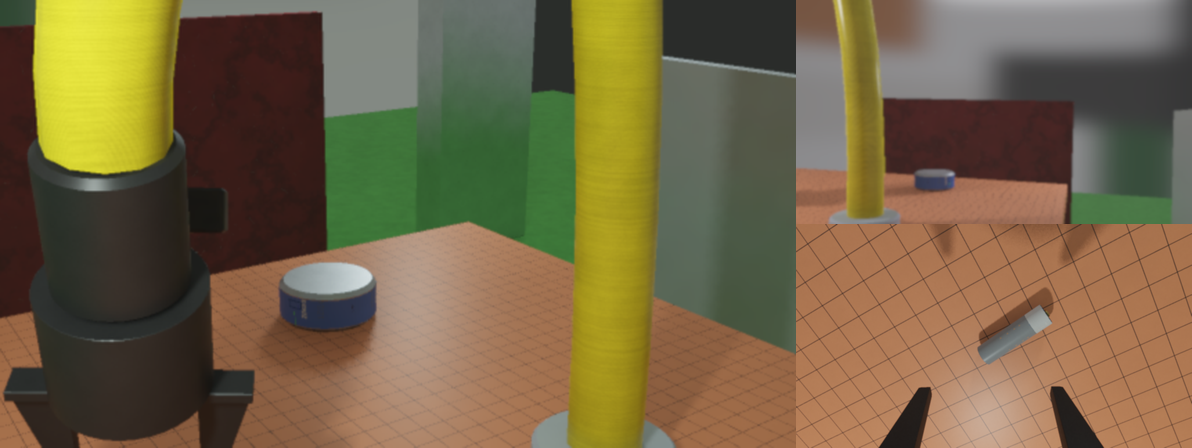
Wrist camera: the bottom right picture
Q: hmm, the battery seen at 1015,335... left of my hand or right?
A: right
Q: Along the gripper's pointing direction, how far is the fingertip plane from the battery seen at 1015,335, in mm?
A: 48
